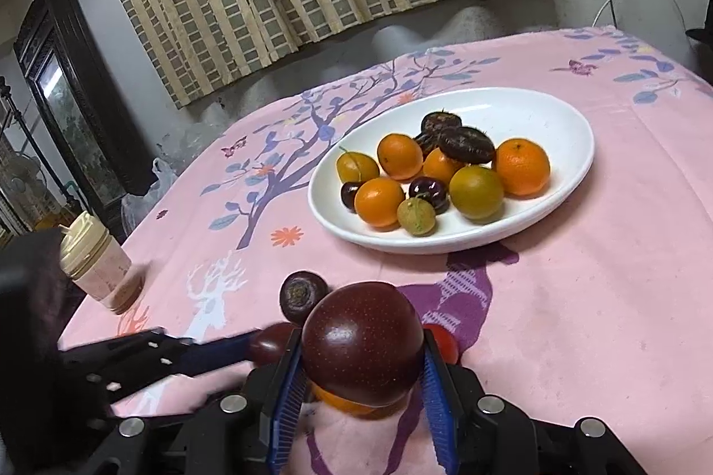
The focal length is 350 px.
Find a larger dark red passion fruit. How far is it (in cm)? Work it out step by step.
Position in the image: (363, 341)
Edge pixels: (302, 350), (424, 350)
Span in the image = 424 − 302 = 122 px
True span ≈ 3.8 cm
Depth = focal length × true span ÷ span in the image = 350 × 3.8 ÷ 122 = 10.9 cm
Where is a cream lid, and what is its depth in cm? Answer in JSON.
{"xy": [85, 240], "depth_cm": 31.9}
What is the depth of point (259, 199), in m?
0.419
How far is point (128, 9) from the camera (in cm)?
90.5
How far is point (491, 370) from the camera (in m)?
0.166
